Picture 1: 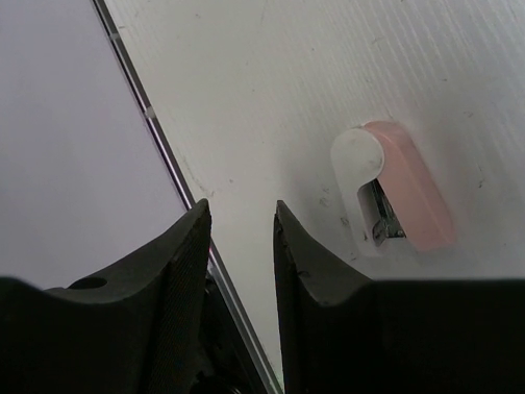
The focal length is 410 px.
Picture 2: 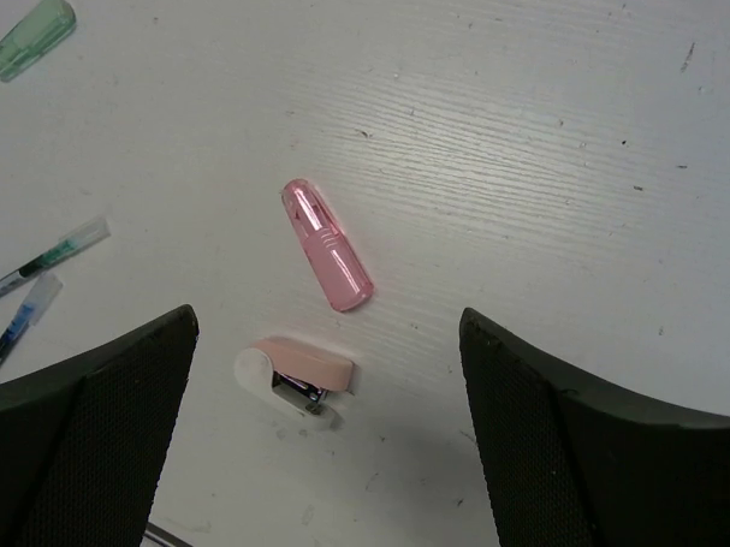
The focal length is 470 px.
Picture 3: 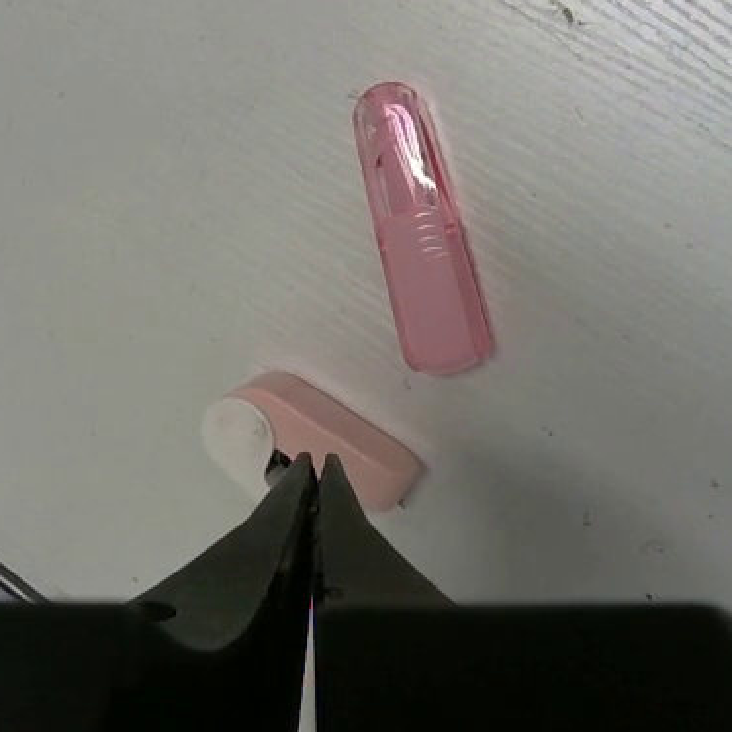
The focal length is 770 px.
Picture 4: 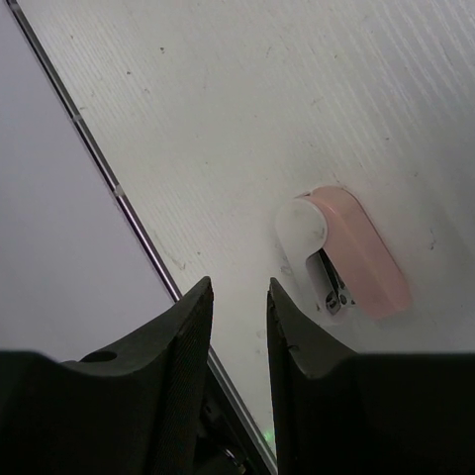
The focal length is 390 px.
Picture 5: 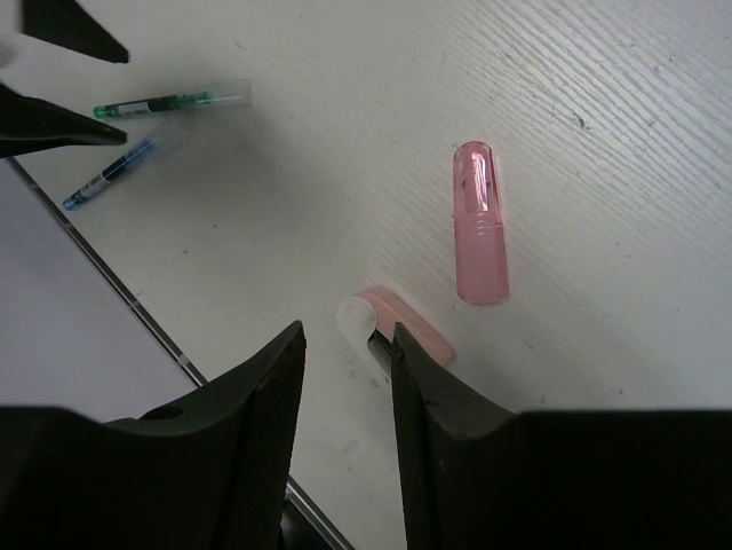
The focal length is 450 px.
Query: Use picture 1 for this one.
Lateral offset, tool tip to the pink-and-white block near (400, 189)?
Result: 2.7 inches right, approximately.
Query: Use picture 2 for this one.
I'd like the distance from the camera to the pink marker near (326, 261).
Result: 10.9 inches from the camera.
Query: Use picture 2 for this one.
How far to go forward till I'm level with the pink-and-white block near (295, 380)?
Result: 1.5 inches in the pointing direction.
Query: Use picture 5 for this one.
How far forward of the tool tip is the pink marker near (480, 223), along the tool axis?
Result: Around 3.6 inches to go.
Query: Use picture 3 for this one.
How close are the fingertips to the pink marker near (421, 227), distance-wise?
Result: My estimate: 3.8 inches.
